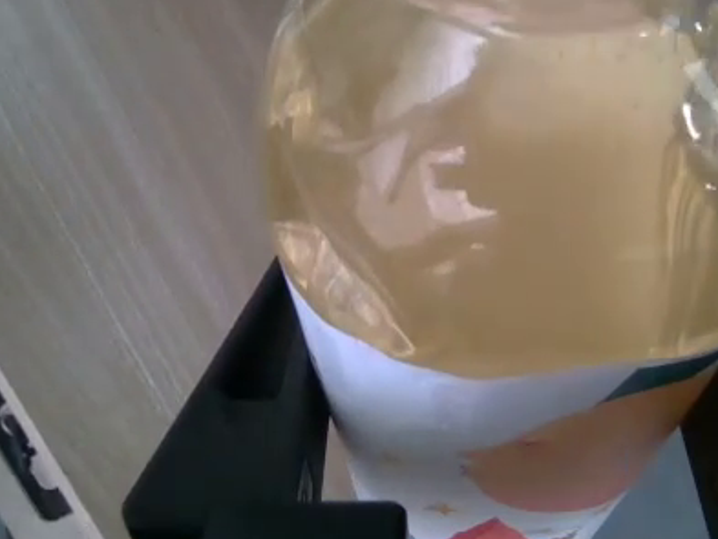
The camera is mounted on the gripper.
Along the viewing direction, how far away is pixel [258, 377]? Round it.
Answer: ~0.09 meters
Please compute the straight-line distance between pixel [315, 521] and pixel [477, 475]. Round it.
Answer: ~0.03 meters
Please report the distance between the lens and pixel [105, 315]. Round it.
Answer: ~0.38 meters
